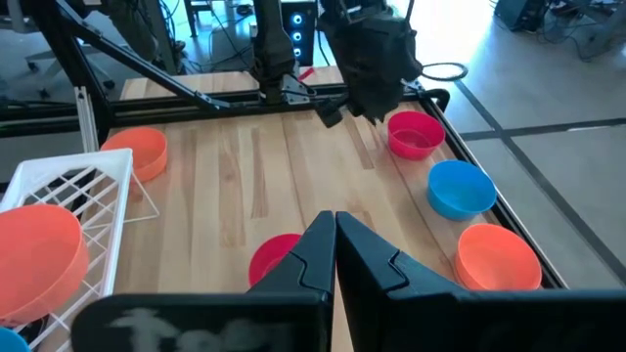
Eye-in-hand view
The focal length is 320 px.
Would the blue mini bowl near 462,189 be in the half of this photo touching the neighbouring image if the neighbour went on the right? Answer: yes
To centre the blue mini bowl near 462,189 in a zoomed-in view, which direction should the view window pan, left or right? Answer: right
